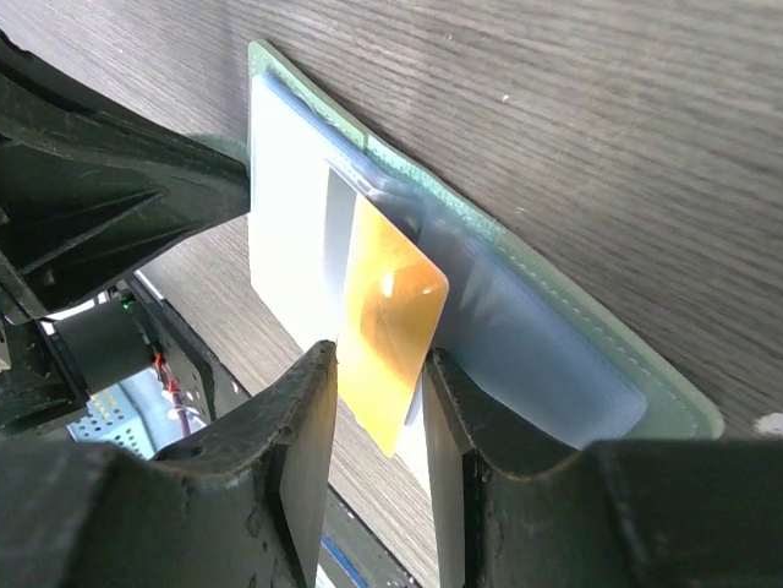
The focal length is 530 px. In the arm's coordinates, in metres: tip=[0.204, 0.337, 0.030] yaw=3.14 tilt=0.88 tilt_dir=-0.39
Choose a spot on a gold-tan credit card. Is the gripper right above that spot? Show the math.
Gold-tan credit card: at (395, 284)
Going straight down, the gripper lands at: (389, 349)
Error right in the image ≈ 0.002 m
Error up in the image ≈ 0.023 m
Image right, in the arm's axes = (cos(yaw), sin(yaw)) = (cos(3.14), sin(3.14)) = (-1.000, 0.002)
Image up, in the arm's axes = (-sin(yaw), cos(yaw)) = (-0.002, -1.000)
Move = error right × image right + error up × image up = 0.002 × (-1.000, 0.002) + 0.023 × (-0.002, -1.000) = (-0.002, -0.023) m
Target = tip + move = (0.204, 0.337) + (-0.002, -0.023) = (0.202, 0.314) m
Length of the move = √((-0.002)² + (-0.023)²) = 0.023 m
Lined up (within 0.02 m)? 0.023 ≥ 0.02, so no
